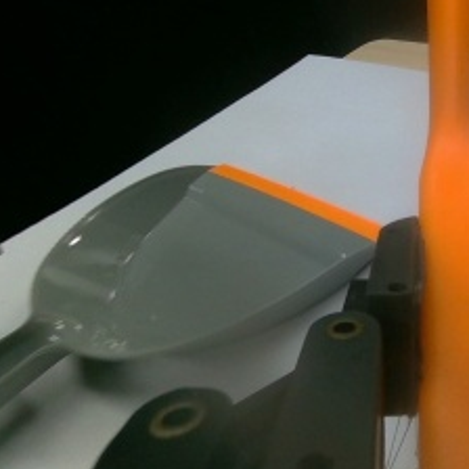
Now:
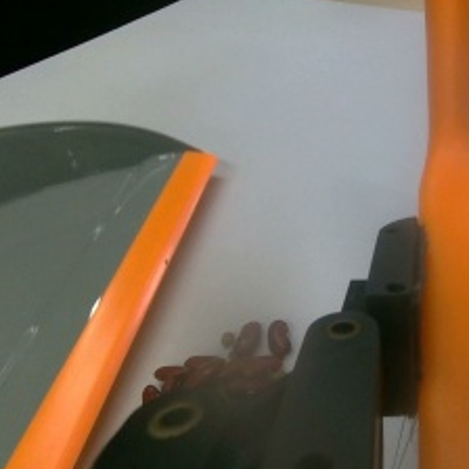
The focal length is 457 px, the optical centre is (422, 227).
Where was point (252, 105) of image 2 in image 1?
hidden
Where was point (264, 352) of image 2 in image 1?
out of view
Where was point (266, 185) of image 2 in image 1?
out of view
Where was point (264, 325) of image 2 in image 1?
out of view
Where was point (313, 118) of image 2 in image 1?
out of view
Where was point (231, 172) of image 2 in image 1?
hidden
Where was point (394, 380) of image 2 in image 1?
on the gripper
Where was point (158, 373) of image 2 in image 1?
out of view
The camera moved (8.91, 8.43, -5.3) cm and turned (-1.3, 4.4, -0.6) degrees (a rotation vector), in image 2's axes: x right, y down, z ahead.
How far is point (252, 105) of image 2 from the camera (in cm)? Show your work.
In image 1: hidden, so can't triangulate
Depth ≈ 31.4 cm
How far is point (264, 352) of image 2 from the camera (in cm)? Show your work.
In image 1: out of view, so can't triangulate
Depth ≈ 17.0 cm
